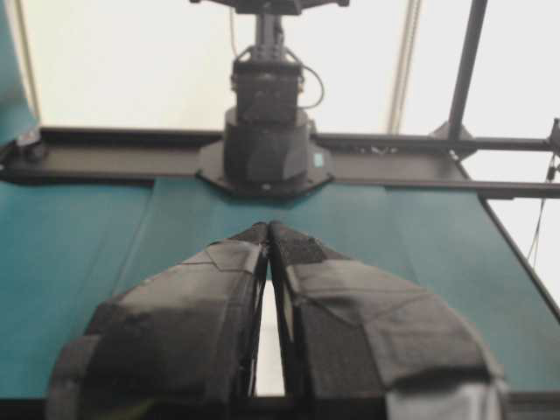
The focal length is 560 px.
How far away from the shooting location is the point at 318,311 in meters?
0.094

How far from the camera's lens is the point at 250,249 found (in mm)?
130

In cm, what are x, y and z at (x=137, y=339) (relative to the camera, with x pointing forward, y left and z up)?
(8.7, 2.1, -2.1)

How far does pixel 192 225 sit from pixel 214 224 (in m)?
0.028

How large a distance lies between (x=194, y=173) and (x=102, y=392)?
2.480ft

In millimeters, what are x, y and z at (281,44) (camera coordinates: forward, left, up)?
(767, -16, 224)

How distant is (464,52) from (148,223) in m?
0.571

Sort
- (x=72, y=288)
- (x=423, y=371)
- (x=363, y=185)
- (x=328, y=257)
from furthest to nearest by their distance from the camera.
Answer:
(x=363, y=185) > (x=72, y=288) > (x=328, y=257) > (x=423, y=371)

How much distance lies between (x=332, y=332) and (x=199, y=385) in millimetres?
23

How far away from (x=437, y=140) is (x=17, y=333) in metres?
0.714

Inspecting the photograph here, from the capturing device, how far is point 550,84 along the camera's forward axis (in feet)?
4.293

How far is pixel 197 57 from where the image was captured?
135.1 cm

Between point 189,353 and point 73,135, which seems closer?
point 189,353

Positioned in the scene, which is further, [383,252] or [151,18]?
[151,18]

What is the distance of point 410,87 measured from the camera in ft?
4.542

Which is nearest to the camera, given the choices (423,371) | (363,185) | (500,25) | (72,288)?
(423,371)

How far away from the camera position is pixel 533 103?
132.4cm

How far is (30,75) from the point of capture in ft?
4.532

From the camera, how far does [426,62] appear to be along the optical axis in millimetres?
1358

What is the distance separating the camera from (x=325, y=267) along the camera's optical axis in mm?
115

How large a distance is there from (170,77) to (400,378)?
136.0cm

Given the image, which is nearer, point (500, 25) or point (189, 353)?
point (189, 353)

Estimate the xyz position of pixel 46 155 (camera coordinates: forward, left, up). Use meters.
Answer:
(0.876, 0.351, 0.081)
